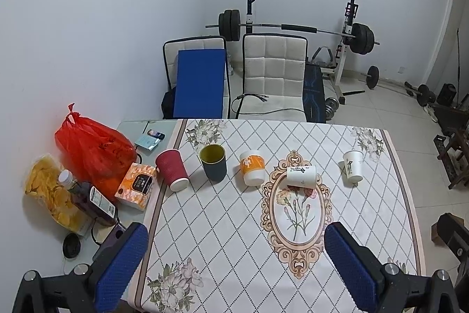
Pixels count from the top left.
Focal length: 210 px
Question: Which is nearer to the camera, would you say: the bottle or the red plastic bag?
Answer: I'd say the bottle.

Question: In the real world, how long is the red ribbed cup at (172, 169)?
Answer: Probably 131 millimetres.

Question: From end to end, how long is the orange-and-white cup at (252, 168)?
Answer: Looks like 104 millimetres.

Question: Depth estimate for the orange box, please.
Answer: It's roughly 608 millimetres from the lens.

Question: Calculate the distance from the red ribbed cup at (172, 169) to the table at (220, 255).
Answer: Close to 283 millimetres.

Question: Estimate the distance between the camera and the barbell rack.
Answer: Looks like 1624 millimetres.

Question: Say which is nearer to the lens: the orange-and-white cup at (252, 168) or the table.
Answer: Looks like the table.

